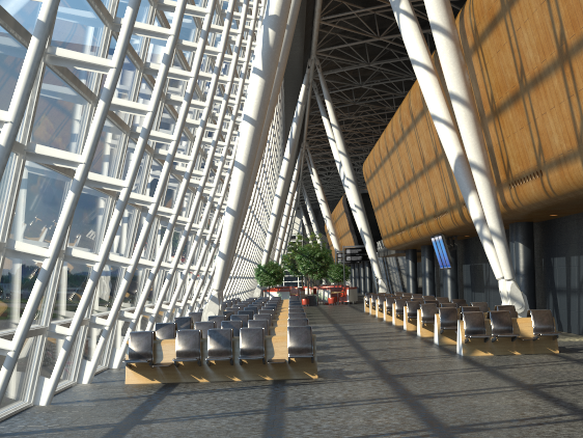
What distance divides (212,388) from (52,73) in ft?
18.6

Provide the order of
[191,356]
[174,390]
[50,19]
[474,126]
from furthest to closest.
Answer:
[474,126] > [191,356] > [174,390] > [50,19]

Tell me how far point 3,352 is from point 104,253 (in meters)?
2.96

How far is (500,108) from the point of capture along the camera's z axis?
21.1 m

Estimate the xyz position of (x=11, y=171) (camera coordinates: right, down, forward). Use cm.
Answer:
(-314, -53, 1015)

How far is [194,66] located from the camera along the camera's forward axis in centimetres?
1575

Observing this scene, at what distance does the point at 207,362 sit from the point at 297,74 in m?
42.9

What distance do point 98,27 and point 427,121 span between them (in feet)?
60.6

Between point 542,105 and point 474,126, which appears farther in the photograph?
point 474,126

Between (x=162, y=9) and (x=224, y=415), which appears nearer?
(x=224, y=415)

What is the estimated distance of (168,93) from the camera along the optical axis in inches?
729

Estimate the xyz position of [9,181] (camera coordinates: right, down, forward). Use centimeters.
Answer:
(-316, -43, 1014)

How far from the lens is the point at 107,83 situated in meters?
10.3

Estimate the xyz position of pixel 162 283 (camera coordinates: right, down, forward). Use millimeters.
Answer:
(-3362, 1688, 23593)

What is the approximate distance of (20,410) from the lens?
1216 centimetres

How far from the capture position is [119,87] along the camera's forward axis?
14639mm

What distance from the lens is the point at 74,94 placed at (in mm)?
12079

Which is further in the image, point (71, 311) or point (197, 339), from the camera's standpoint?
point (197, 339)

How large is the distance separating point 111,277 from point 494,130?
33.2 feet

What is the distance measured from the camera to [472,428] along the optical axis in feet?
32.3

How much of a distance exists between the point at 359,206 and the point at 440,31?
33.3m

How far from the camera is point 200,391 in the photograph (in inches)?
544

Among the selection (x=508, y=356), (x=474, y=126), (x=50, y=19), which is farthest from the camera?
(x=474, y=126)
